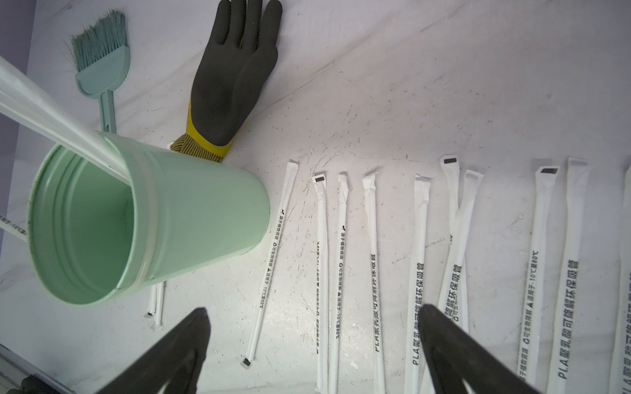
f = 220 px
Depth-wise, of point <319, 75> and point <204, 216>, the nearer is point <204, 216>.
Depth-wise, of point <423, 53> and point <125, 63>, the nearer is point <423, 53>.
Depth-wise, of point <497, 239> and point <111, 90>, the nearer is point <497, 239>.
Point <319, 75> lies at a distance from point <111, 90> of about 0.35 metres.
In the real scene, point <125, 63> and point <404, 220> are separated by 0.47 metres, point to point.
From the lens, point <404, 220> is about 0.23 metres away.
